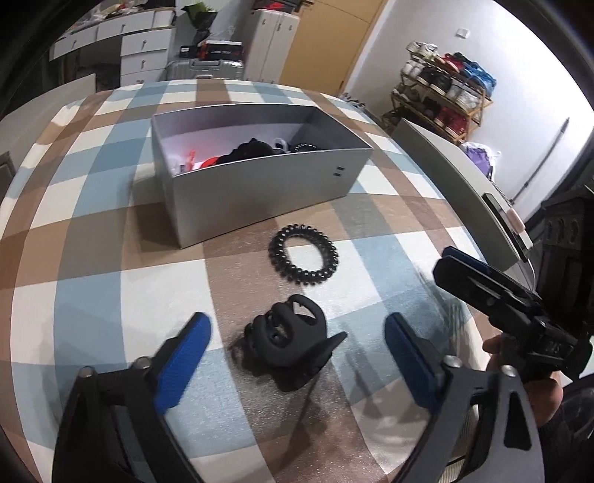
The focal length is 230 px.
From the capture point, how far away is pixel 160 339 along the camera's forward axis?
0.367ft

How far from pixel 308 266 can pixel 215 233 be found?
7.4 centimetres

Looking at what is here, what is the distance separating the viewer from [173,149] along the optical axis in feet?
0.56

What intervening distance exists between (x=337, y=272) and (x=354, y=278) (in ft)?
0.05

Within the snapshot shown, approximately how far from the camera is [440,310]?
0.19 meters

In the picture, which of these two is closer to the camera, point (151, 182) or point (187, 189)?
point (187, 189)

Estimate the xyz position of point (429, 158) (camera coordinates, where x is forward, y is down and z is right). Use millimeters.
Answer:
(409, -210, 289)

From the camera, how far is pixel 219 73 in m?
0.97

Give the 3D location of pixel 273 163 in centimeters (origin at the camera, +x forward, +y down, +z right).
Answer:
(13.8, -5.8, -1.6)

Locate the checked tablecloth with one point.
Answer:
(93,297)

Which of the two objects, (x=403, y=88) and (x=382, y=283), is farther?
(x=403, y=88)

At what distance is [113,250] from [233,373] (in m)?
0.12

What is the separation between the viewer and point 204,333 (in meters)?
0.10

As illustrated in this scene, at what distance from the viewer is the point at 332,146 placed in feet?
0.76

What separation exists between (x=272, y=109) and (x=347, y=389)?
254mm

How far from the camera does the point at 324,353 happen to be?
0.10m

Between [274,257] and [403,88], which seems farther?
[403,88]

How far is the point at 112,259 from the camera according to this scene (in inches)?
4.93
